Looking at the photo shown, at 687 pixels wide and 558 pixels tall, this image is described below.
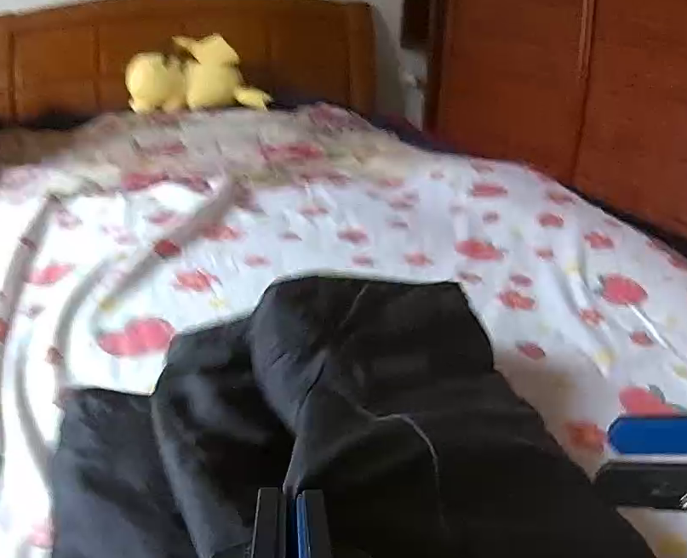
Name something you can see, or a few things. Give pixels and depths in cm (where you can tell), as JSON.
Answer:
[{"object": "large black garment", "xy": [377, 405]}, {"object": "wooden wardrobe", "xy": [675, 5], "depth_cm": 86.5}, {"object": "flowered bedsheet", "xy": [377, 218]}, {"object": "yellow plush toy", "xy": [190, 77], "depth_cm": 164.6}]

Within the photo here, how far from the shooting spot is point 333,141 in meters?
1.592

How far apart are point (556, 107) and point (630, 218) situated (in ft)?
1.272

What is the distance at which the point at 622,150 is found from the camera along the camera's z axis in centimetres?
111.9

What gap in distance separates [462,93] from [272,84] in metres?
0.706

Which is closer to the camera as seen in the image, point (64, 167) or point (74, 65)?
point (64, 167)

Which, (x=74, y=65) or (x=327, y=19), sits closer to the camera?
(x=74, y=65)

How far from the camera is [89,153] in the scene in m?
1.395

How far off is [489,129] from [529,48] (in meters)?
0.328

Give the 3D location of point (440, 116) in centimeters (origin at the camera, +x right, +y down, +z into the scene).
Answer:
(36.4, -61.0, 191.4)

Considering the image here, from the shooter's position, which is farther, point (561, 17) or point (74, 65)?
point (74, 65)

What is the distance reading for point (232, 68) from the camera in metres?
1.695

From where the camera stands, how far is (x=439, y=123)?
1.928 m

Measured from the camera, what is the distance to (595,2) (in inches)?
43.24

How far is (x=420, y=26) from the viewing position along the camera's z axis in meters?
2.101

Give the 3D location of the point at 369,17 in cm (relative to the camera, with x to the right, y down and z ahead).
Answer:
(13.2, -111.7, 207.6)

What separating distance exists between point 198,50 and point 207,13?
0.265 m

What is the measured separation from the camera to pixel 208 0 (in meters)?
1.785
